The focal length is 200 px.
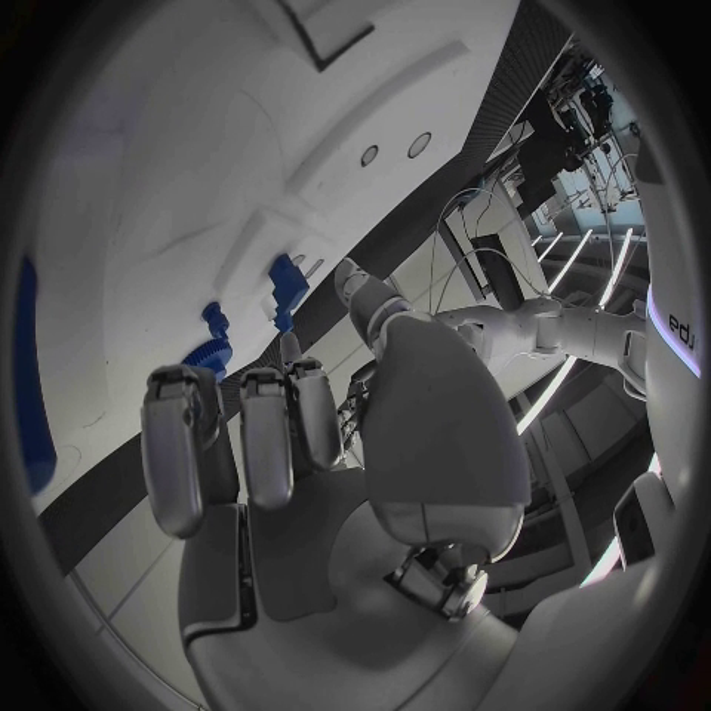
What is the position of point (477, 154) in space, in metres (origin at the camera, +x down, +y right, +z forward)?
(-0.290, 0.232, 0.247)

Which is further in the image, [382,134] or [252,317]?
[252,317]

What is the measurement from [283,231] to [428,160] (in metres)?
0.14

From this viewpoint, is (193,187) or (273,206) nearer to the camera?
(193,187)

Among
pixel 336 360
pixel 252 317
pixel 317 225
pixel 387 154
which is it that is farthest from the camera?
pixel 336 360

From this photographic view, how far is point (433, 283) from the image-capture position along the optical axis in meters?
1.29

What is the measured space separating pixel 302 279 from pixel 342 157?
0.06 metres

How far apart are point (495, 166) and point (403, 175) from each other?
52.7cm

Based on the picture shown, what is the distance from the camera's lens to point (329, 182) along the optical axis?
0.10m

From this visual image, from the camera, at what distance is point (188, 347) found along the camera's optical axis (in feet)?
0.41

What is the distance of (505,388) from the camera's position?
128.8 cm

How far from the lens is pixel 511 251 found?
972 millimetres

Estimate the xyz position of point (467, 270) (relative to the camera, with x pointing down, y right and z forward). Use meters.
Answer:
(-0.298, 0.518, 0.762)

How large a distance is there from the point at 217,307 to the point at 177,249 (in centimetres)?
5.8

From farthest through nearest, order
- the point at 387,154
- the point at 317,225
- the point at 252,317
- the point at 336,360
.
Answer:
the point at 336,360
the point at 252,317
the point at 317,225
the point at 387,154

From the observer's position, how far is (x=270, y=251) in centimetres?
11.3

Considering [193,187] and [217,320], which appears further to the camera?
[217,320]

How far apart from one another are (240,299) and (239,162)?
98 millimetres

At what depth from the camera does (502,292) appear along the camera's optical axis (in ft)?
1.89

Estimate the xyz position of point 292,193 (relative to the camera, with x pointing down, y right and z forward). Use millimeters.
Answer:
(-68, -30, 90)

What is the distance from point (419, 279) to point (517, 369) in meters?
0.95

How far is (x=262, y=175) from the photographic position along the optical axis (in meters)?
0.07

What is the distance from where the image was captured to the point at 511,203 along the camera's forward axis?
872 millimetres
